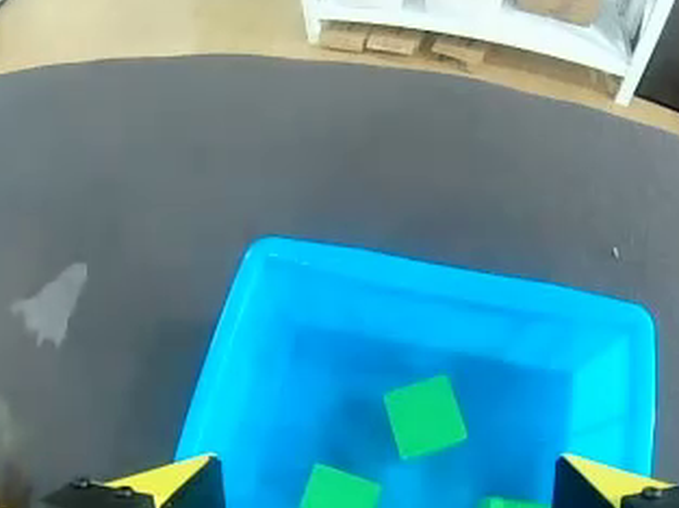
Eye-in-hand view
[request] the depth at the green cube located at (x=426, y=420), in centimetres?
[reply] 18.6
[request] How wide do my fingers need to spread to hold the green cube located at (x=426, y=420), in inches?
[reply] 1.1
